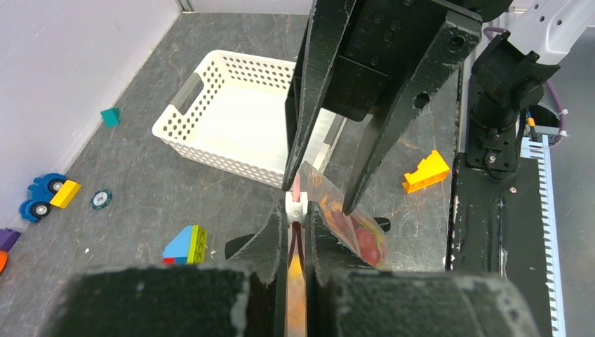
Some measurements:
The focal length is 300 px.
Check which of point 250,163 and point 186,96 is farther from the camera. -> Looking at point 250,163 and point 186,96, the one further back is point 186,96.
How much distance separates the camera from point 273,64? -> Judging by eye, point 273,64 is 541 mm from the camera.
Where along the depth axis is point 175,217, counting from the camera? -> Point 175,217 has a depth from the camera of 506 mm.
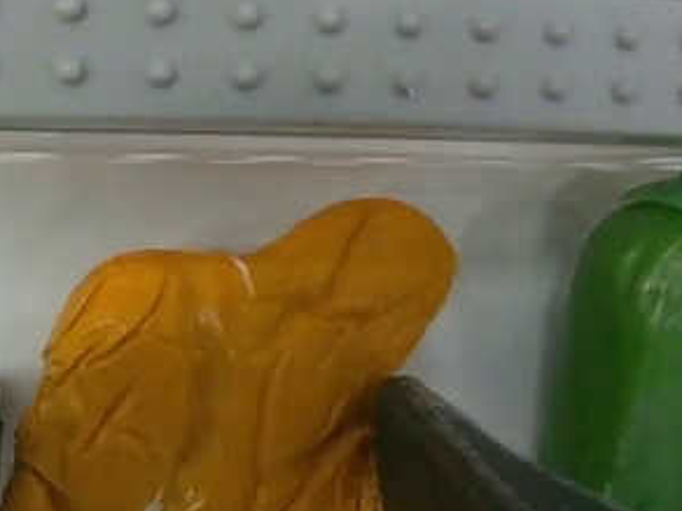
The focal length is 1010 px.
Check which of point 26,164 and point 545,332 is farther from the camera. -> Looking at point 26,164 and point 545,332, the one further back is point 545,332.
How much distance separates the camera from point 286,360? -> Judging by eye, point 286,360 is 128 mm from the camera.
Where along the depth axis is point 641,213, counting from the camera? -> Point 641,213 has a depth from the camera of 165 mm.
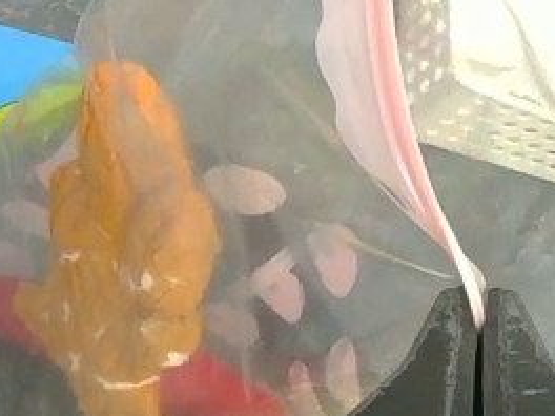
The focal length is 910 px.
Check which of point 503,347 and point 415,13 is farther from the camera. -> Looking at point 503,347 and point 415,13, the one further back is point 415,13.
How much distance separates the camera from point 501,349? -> Judging by eye, point 501,349 is 110 mm from the camera.
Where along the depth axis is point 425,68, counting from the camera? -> Point 425,68 has a depth from the camera of 491 mm.
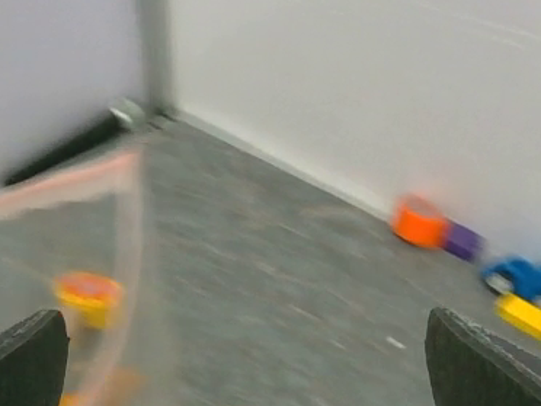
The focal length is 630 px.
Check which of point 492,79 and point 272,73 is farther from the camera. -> Looking at point 492,79 and point 272,73, the one further back is point 272,73.
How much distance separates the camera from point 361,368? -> Judging by eye, point 361,368 is 555 mm from the camera.
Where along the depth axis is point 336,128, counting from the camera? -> Point 336,128 has a depth from the camera of 763 mm.
